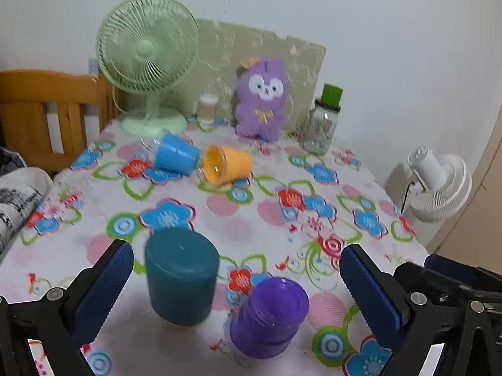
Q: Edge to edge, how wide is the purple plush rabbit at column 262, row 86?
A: about 12.3 cm
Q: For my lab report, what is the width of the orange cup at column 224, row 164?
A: about 6.0 cm
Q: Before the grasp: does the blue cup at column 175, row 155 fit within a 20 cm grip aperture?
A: yes
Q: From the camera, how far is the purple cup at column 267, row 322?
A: about 16.8 cm
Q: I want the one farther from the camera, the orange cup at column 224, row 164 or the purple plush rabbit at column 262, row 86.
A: the purple plush rabbit
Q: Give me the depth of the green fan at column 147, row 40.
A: about 40.7 cm
